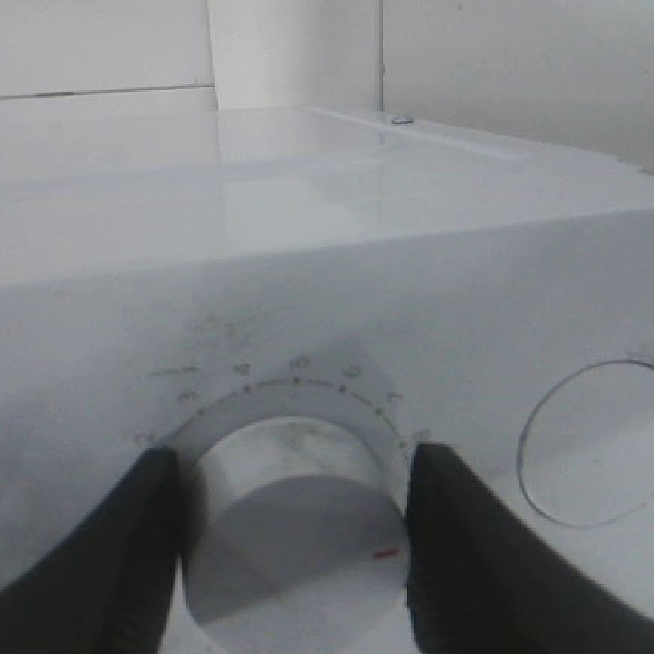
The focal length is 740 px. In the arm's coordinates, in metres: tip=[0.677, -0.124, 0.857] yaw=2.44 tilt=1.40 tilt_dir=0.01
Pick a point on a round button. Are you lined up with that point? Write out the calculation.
Round button: pixel (598, 438)
Going straight down, the gripper lands at: (287, 504)
Error right in the image ≈ -0.002 m
Error up in the image ≈ -0.010 m (as if seen from straight overhead; perspective puts the point's pixel above the landing spot)
Image right, in the arm's axes = (cos(yaw), sin(yaw)) = (cos(2.44), sin(2.44)) = (-0.764, 0.645)
Image up, in the arm's axes = (-sin(yaw), cos(yaw)) = (-0.645, -0.764)
Move = error right × image right + error up × image up = -0.002 × (-0.764, 0.645) + (-0.010) × (-0.645, -0.764) = (0.008, 0.006) m
Target = tip + move = (0.677, -0.124) + (0.008, 0.006) = (0.685, -0.118) m
Distance to move = √(0.008² + 0.006²) = 0.010 m
Lined up (within 0.02 m)? 0.010 < 0.02, so yes
